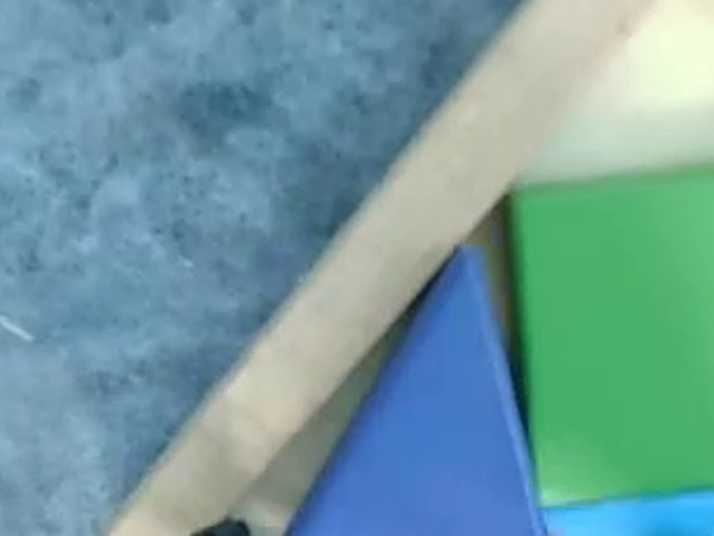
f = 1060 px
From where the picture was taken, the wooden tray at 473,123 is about 0.111 meters away.
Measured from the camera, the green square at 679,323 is 0.114 meters away.
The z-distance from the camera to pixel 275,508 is 0.128 meters.
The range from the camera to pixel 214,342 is 0.124 meters.
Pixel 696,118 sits 0.116 meters from the camera.
